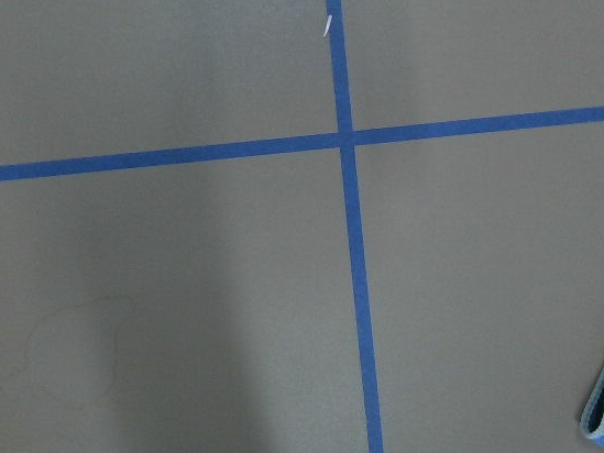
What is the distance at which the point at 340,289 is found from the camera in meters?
0.344

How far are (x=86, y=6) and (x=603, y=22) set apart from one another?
0.345 m

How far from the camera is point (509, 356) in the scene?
1.138 feet

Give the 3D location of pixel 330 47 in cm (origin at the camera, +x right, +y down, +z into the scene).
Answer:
(1.9, -11.9, 33.7)

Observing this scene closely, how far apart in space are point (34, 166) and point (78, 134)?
0.118 feet

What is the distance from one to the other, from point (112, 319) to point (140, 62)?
0.172 meters

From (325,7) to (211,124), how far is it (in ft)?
0.355

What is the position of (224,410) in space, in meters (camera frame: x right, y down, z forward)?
(-0.052, 0.125, 0.347)

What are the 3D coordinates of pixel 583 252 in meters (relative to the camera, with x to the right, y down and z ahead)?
(0.193, 0.018, 0.344)

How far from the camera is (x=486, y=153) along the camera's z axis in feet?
1.117

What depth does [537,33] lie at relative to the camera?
1.106 ft

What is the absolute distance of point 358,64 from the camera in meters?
0.338

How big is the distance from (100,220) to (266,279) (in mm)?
117

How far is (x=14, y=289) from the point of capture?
0.343 meters

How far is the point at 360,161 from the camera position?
1.117ft

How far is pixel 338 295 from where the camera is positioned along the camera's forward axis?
0.344 meters

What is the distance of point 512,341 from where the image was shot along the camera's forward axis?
0.346 m

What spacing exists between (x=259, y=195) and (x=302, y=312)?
8.5 cm
